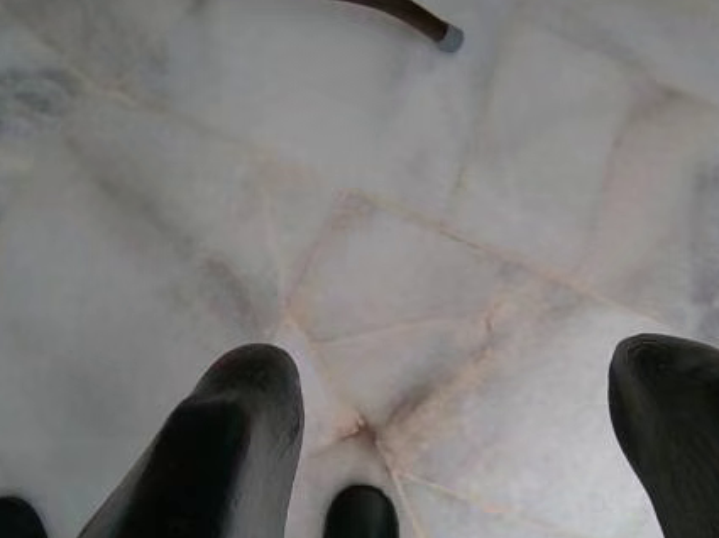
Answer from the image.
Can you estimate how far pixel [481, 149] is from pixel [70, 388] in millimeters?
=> 495 mm
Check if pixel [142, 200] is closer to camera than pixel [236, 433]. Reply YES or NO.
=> NO
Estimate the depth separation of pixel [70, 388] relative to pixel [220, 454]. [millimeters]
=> 620 mm
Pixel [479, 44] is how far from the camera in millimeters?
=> 784 mm
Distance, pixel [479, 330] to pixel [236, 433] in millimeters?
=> 640 mm
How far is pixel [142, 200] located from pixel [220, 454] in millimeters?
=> 710 mm
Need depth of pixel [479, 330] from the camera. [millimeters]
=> 694 mm
